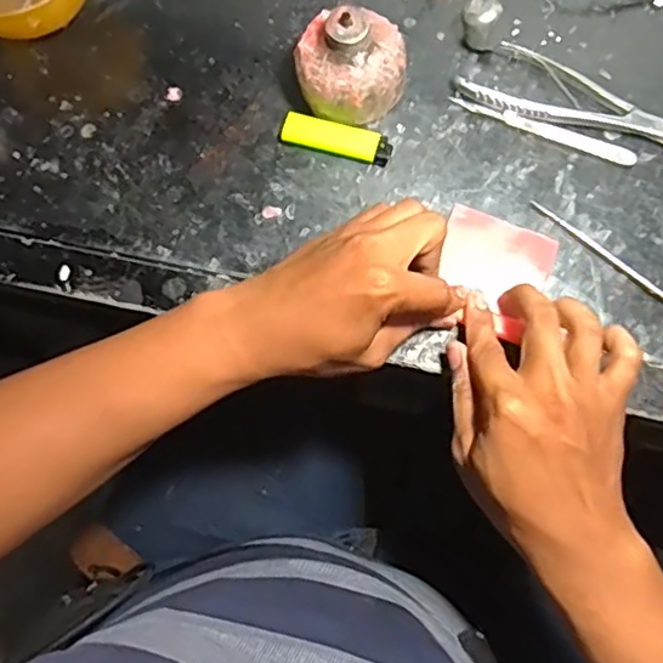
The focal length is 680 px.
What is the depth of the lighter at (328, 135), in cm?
48.4
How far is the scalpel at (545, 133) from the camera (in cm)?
49.6
